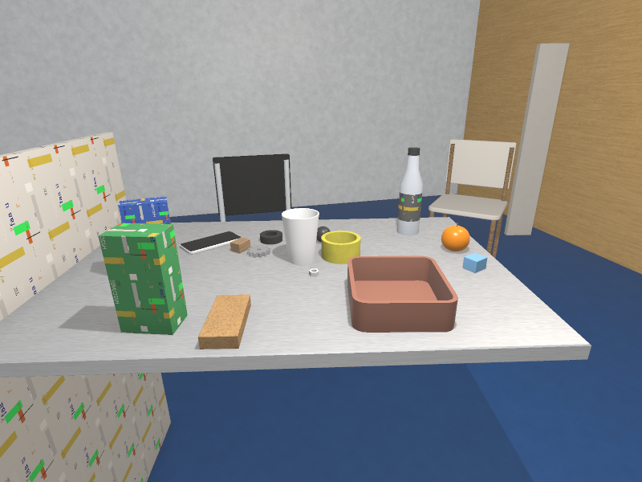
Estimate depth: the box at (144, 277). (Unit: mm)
604 mm
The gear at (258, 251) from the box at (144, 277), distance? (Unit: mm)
357 mm
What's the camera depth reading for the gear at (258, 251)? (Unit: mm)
937 mm
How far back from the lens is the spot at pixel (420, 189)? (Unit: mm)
1020 mm
